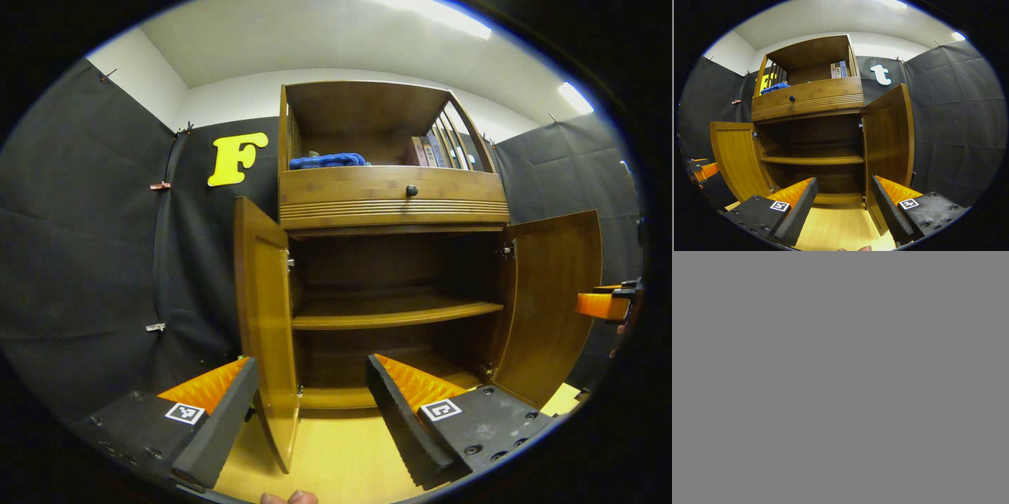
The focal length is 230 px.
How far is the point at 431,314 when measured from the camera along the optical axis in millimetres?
467

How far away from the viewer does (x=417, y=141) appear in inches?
27.21

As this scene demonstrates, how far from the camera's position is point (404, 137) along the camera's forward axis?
84.1cm

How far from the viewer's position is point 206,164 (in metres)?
0.835

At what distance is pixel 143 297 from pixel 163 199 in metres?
0.499

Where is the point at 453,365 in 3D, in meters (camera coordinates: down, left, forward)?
(0.433, -0.421, 0.605)

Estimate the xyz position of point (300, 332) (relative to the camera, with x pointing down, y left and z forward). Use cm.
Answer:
(24.8, 9.3, 56.1)

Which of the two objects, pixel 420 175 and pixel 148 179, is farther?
pixel 148 179

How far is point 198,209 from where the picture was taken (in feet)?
2.689

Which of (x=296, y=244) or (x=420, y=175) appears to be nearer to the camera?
(x=420, y=175)

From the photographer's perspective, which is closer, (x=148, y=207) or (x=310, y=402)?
(x=310, y=402)

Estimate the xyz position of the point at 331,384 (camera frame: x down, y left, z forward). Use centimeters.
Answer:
(47.5, 0.0, 59.9)

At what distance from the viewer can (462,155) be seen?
2.048 feet

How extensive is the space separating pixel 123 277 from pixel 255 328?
2.502 feet

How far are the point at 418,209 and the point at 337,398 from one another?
0.594 m

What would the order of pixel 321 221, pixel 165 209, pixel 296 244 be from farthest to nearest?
1. pixel 165 209
2. pixel 296 244
3. pixel 321 221

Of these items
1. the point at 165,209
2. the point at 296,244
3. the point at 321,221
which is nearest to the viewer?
the point at 321,221

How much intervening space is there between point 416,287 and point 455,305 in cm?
27.8

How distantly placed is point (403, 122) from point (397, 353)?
1.046 meters

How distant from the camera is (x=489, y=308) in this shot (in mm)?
442

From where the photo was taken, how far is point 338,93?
1.884ft

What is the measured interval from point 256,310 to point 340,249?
0.625 meters

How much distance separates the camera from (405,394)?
0.084 m
